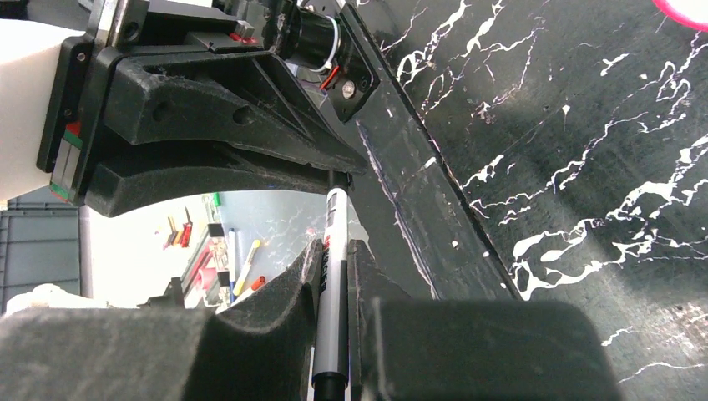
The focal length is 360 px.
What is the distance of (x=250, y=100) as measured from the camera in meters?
0.17

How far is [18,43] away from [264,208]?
503 mm

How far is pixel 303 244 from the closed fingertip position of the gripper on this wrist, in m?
0.36

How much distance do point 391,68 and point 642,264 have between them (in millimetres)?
273

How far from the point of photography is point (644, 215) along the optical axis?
20.8cm

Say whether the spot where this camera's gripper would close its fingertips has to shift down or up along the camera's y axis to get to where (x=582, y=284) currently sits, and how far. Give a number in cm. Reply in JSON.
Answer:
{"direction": "down", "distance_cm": 3.4}

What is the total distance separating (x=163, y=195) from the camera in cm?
14.2

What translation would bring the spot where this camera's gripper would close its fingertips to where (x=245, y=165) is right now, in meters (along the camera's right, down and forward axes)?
(-0.041, -0.035, 0.012)

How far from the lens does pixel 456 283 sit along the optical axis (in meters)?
0.31

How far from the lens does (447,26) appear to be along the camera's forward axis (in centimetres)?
31.4

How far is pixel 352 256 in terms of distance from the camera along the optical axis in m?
0.12

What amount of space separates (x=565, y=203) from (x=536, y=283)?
6.0 cm

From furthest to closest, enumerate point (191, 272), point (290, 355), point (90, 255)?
point (90, 255) > point (191, 272) > point (290, 355)

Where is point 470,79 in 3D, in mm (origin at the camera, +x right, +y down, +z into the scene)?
(95, -102, 297)

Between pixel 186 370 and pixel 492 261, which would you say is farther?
pixel 492 261

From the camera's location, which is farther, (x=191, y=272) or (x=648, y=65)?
(x=191, y=272)

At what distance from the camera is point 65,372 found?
3.0 cm

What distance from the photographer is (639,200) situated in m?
0.21

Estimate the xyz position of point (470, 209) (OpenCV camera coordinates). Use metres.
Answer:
(0.096, 0.004, 0.298)

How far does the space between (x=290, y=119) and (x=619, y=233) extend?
205mm

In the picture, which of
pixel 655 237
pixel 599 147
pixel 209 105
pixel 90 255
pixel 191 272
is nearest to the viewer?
pixel 209 105

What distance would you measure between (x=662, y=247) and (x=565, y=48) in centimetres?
13.8

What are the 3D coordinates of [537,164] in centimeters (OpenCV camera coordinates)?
(12.9, -2.8, 25.5)

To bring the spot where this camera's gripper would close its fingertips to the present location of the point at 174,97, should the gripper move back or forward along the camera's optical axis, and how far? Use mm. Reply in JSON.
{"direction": "back", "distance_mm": 36}

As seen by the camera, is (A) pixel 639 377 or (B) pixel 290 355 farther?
(A) pixel 639 377

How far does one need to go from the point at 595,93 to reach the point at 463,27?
12.4 cm

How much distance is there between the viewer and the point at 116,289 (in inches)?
73.11
